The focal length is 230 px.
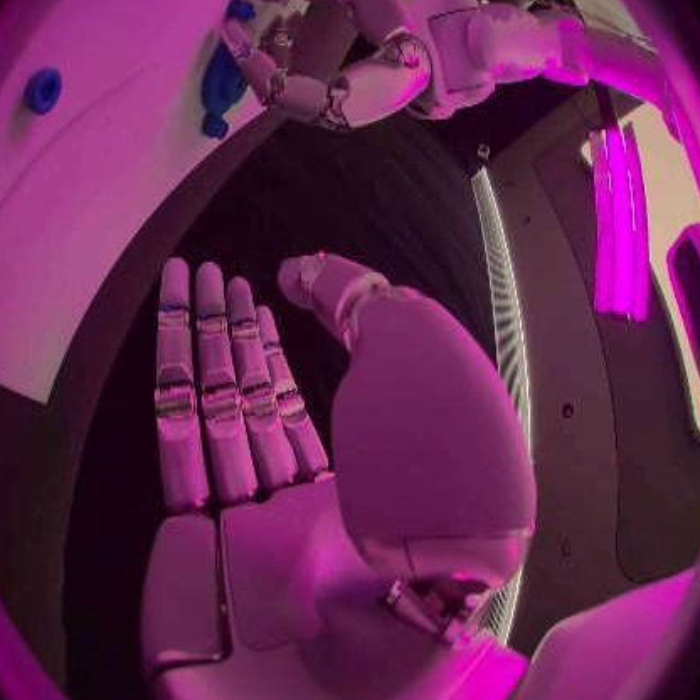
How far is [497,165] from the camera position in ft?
6.636

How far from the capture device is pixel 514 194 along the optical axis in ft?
5.795

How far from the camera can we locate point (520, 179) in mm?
1695

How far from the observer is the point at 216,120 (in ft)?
0.460

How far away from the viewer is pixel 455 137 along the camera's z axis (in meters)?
2.060

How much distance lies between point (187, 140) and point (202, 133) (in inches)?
0.88

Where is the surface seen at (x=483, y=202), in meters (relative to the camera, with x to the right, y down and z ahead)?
(1.548, -1.336, 2.152)

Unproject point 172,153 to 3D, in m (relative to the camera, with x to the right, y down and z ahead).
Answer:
(-0.145, -0.131, 0.124)

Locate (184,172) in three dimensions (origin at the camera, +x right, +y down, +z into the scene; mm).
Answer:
(-157, -137, 155)

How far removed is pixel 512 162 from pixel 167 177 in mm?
3006

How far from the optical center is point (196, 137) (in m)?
0.142

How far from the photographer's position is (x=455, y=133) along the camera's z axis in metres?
2.030

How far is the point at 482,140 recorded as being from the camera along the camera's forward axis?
1978mm

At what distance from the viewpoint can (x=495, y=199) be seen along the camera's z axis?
198.9 centimetres
